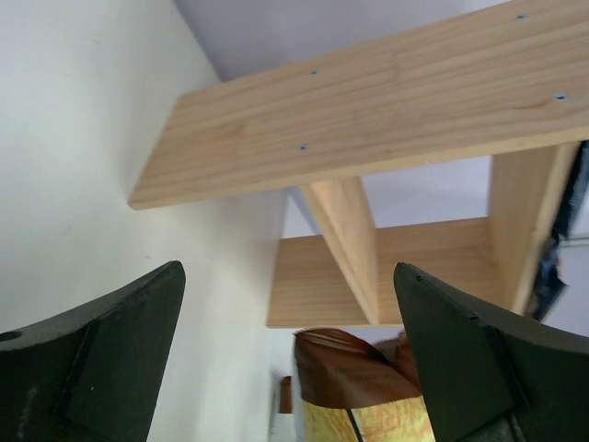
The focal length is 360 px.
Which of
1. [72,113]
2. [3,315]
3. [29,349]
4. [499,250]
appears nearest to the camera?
[29,349]

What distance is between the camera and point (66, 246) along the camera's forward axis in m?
0.331

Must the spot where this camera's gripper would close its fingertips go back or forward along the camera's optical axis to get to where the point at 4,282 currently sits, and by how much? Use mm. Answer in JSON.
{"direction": "forward", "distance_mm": 129}

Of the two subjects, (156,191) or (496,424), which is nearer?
(496,424)

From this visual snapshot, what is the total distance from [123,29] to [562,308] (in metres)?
1.082

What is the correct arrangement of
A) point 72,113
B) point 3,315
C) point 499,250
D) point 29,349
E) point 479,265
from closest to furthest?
1. point 29,349
2. point 3,315
3. point 72,113
4. point 499,250
5. point 479,265

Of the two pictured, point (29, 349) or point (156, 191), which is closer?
point (29, 349)

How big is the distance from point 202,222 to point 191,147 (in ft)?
0.471

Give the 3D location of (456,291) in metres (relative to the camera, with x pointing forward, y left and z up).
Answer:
(0.108, -0.049, -0.020)

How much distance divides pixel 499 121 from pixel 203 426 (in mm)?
501

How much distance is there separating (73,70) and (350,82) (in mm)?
285

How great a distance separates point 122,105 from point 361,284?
38.6cm

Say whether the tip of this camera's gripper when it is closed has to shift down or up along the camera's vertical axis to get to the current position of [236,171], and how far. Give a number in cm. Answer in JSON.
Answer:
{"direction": "up", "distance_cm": 7.3}

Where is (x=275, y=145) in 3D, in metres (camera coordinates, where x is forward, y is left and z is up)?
(0.371, 0.021, 0.082)

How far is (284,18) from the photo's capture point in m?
0.556

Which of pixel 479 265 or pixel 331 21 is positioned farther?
pixel 479 265

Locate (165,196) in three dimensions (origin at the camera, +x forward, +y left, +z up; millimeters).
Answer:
(388, 142, 30)

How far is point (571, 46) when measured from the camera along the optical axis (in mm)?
307

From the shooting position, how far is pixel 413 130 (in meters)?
0.316

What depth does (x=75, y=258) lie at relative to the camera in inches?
13.27

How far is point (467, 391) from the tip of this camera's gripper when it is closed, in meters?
0.079

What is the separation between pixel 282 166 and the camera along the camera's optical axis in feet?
1.145

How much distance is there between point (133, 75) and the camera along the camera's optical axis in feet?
1.426

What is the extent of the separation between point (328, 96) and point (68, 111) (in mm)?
262

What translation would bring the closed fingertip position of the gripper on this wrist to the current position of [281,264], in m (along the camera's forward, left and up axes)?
(0.611, 0.029, -0.066)

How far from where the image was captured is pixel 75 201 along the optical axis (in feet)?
1.128

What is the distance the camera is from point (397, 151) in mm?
309
